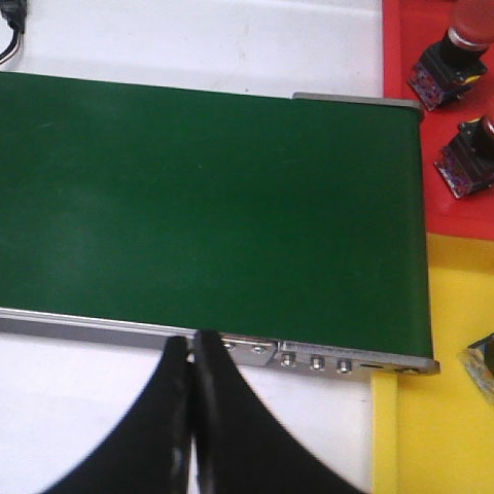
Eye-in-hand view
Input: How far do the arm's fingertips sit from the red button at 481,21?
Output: 0.325m
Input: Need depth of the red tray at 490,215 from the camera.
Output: 0.353m
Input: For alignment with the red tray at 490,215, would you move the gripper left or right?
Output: Right
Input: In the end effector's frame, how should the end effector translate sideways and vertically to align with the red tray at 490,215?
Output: Right by 0.202m, down by 0.041m
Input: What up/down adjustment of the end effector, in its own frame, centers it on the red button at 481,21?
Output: Up by 0.084m
